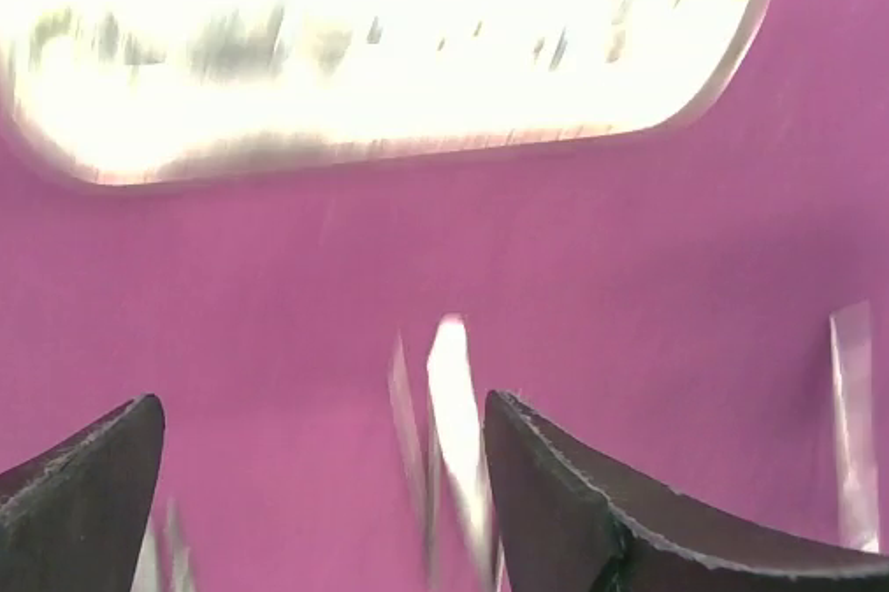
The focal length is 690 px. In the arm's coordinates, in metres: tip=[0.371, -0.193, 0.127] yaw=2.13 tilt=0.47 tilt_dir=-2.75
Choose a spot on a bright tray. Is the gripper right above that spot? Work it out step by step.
Bright tray: at (369, 20)
Where the gripper would land: (310, 246)
Error right in the image ≈ 0.020 m
Error up in the image ≈ 0.077 m
Image right, in the arm's axes = (cos(yaw), sin(yaw)) = (cos(2.13), sin(2.13)) = (-0.531, 0.848)
Image up, in the arm's axes = (-sin(yaw), cos(yaw)) = (-0.848, -0.531)
Move = error right × image right + error up × image up = 0.020 × (-0.531, 0.848) + 0.077 × (-0.848, -0.531) = (-0.076, -0.024) m
New position = tip + move = (0.371, -0.193) + (-0.076, -0.024) = (0.295, -0.217) m
Distance to move = √((-0.076)² + (-0.024)²) = 0.080 m
Lined up (within 0.02 m)? 0.080 ≥ 0.02, so no
